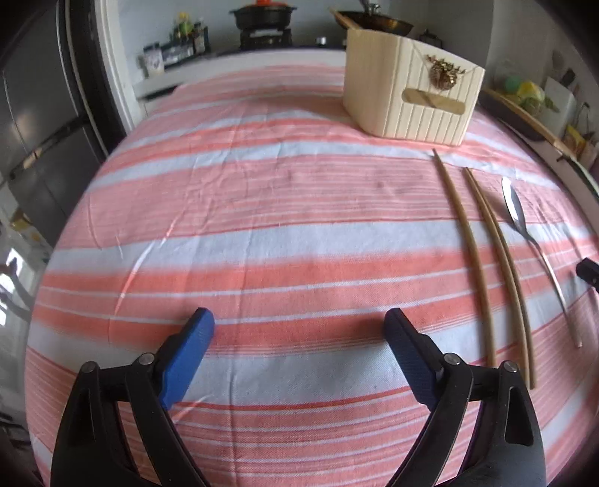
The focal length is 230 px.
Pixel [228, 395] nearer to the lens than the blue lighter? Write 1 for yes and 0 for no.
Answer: This image doesn't seem to have a blue lighter in it.
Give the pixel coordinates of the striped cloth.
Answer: [261, 209]
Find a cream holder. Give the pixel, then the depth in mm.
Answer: [407, 101], 191 millimeters
